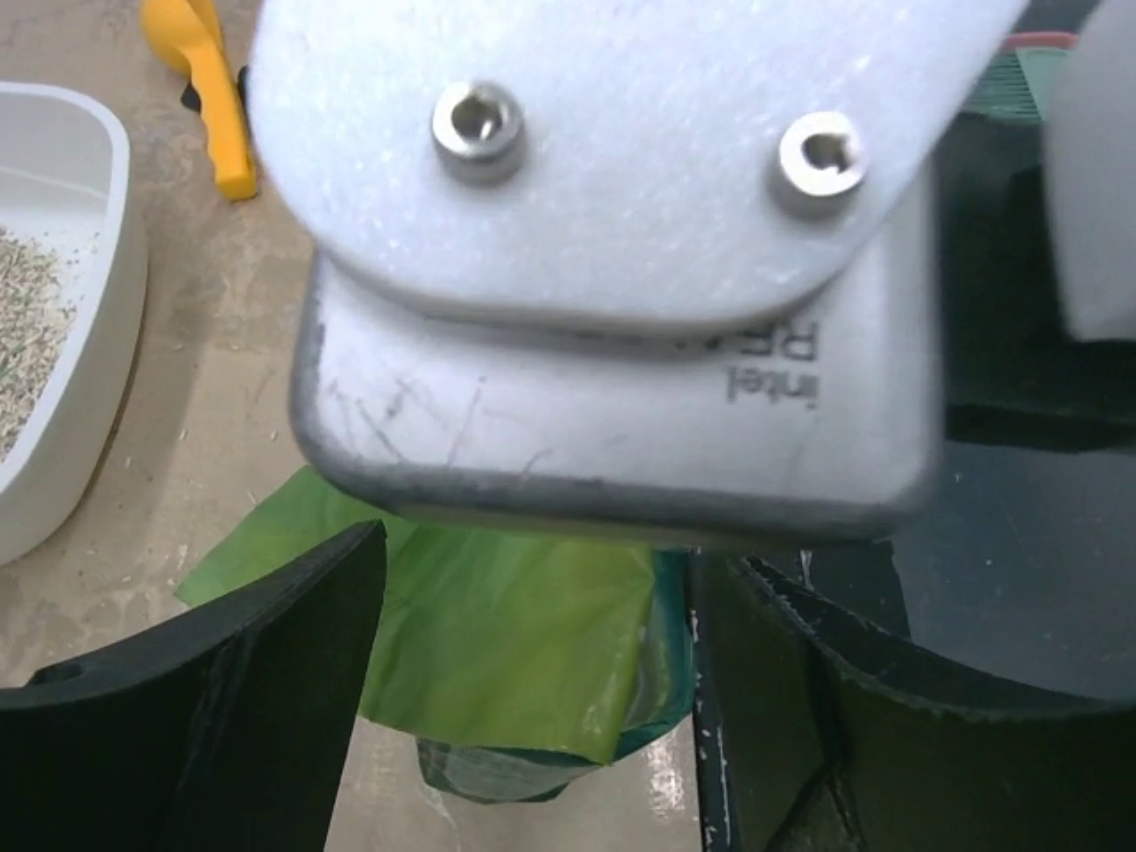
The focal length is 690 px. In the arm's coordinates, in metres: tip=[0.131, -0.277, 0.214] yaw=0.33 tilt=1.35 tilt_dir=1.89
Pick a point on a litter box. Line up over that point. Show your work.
Litter box: pixel (64, 146)
Where the gripper would land: (541, 557)
Offset right in the image: about -0.279 m
Offset up in the image: about 0.283 m
Image right, in the arm's axes = (cos(yaw), sin(yaw)) = (cos(0.33), sin(0.33)) = (0.946, 0.324)
Image up, in the arm's axes = (-sin(yaw), cos(yaw)) = (-0.324, 0.946)
Move = offset right * image right + offset up * image up = -0.279 * (0.946, 0.324) + 0.283 * (-0.324, 0.946) = (-0.356, 0.177) m
Goal = tip + move = (0.131, -0.277) + (-0.356, 0.177) = (-0.225, -0.100) m
Distance to move = sqrt((-0.356)^2 + 0.177^2) = 0.398 m
Already lined up (within 0.02 m)? 0.398 >= 0.02, so no
